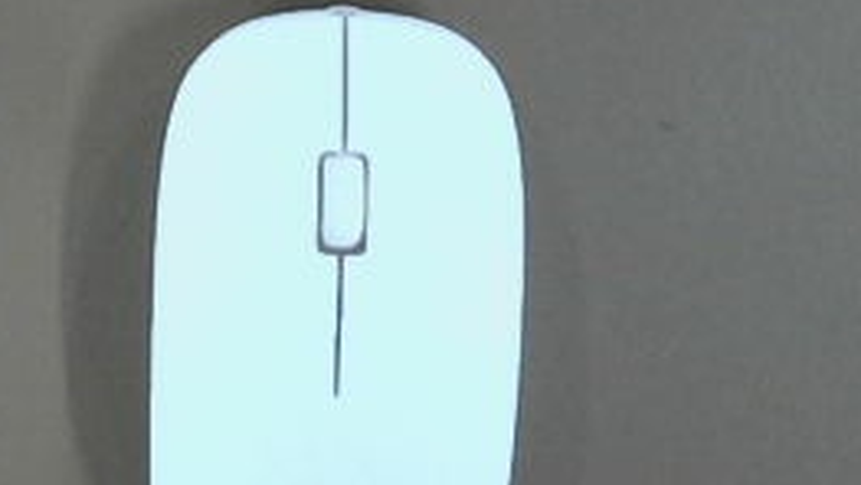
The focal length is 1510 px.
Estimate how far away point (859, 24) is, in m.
0.24
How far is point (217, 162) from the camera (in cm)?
23.2
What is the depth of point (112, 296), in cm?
25.7
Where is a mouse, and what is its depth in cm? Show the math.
Pixel: (338, 204)
Endpoints: (151, 323), (517, 336)
Size in the image = sqrt((517 - 151)^2 + (336 - 323)^2) = 366 px
Actual size ≈ 5.7 cm
Depth = focal length * actual size / size in the image = 1510 * 5.7 / 366 = 23.5 cm
